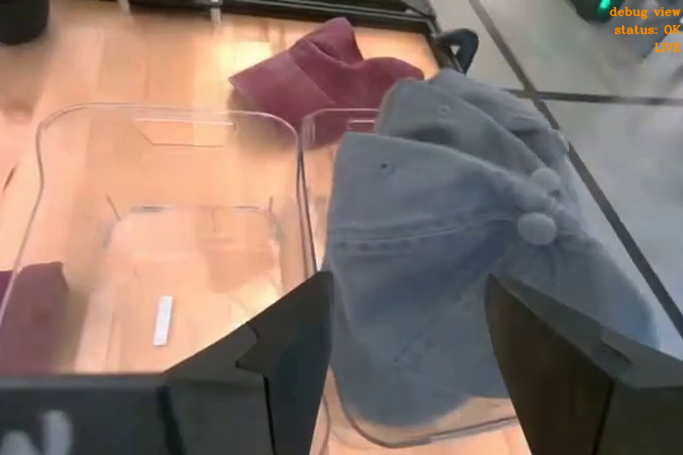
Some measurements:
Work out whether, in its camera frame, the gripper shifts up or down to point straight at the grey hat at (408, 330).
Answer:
down
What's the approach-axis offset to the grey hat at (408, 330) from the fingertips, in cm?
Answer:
approx. 9 cm
